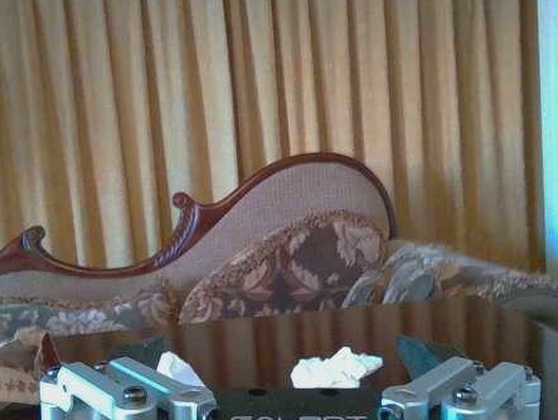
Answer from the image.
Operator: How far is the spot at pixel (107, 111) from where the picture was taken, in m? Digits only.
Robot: 2.317
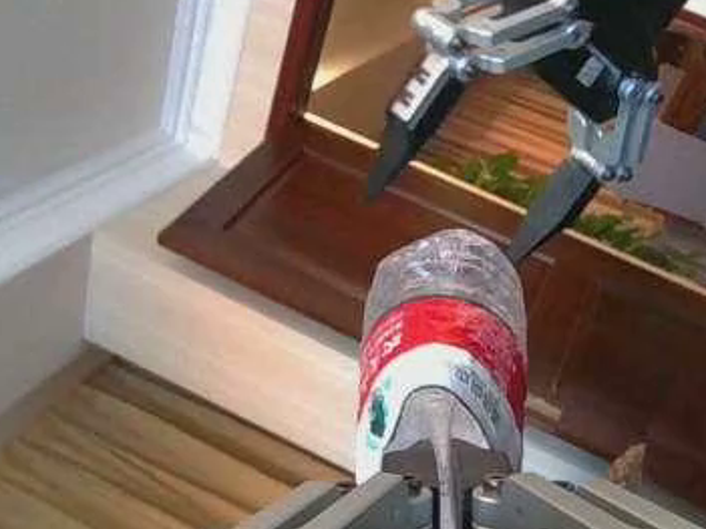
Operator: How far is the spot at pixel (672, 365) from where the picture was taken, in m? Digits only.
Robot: 2.297
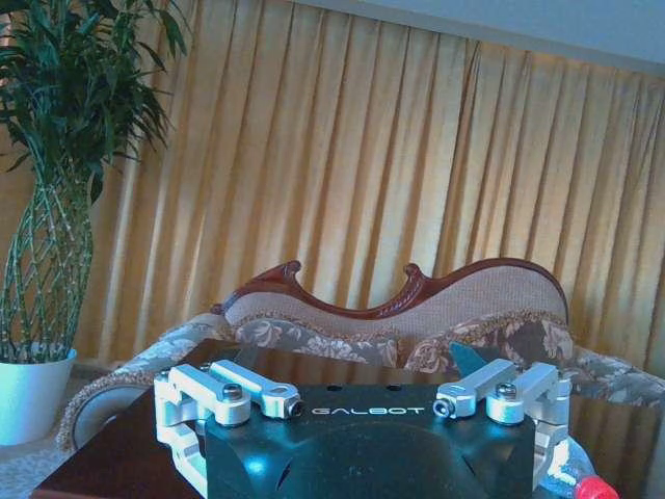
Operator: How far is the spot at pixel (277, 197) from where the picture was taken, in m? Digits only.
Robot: 2.442
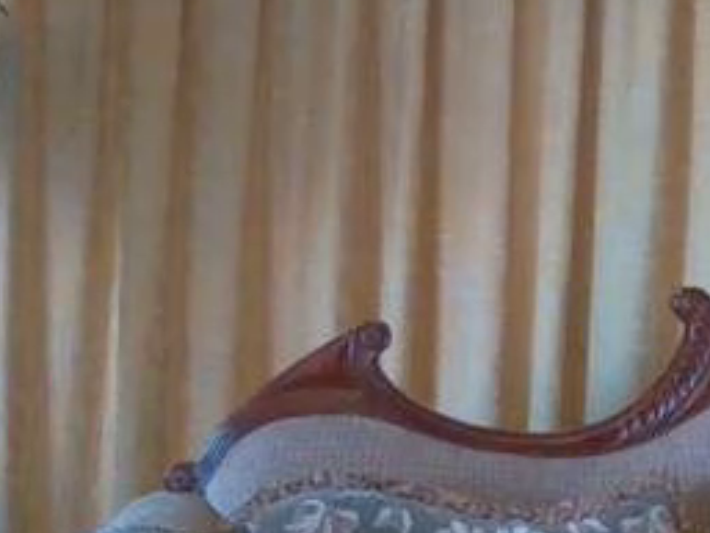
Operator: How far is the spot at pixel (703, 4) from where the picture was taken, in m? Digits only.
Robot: 2.348
